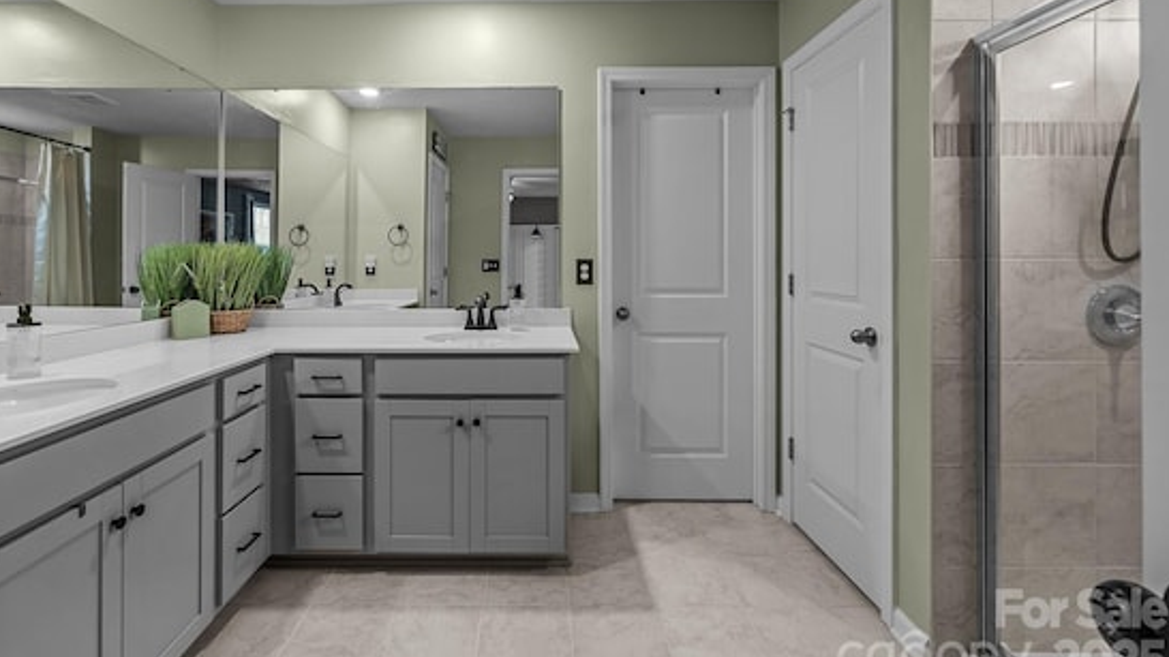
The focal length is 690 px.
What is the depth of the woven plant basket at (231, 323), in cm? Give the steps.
Edges: (210, 322), (251, 321)
Real size: about 18.6 cm
Size in the image = sqrt((251 - 210)^2 + (322 - 321)^2) = 41 px
Distance from the camera = focal length * real size / size in the image = 690 * 18.6 / 41 = 313.0 cm
